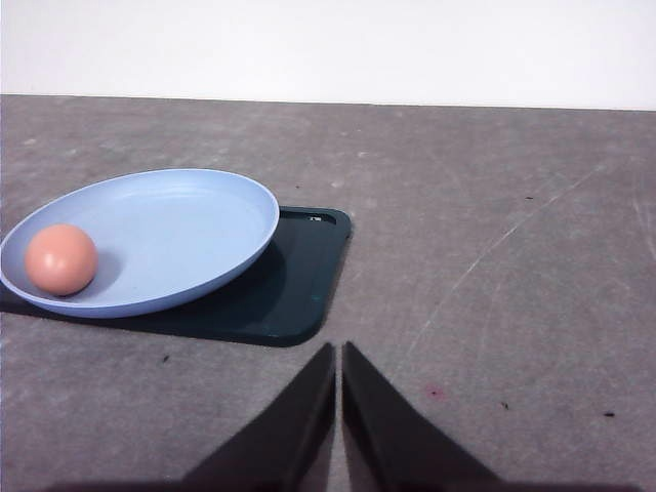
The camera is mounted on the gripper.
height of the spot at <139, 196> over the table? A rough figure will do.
Its height is 18 millimetres.
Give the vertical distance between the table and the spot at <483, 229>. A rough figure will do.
Its height is 0 millimetres.
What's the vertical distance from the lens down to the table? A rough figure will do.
It's 210 millimetres up.
